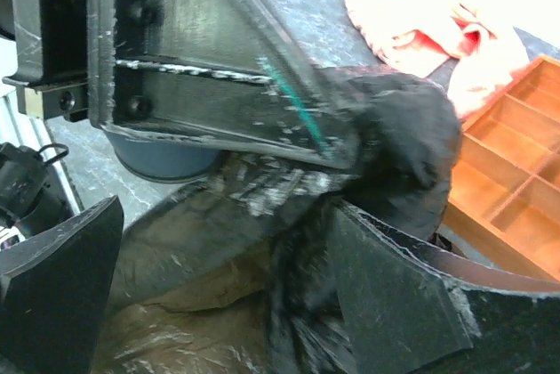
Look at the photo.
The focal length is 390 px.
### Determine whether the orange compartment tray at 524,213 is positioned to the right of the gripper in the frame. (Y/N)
Y.

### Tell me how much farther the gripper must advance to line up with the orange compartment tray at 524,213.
14.5 cm.

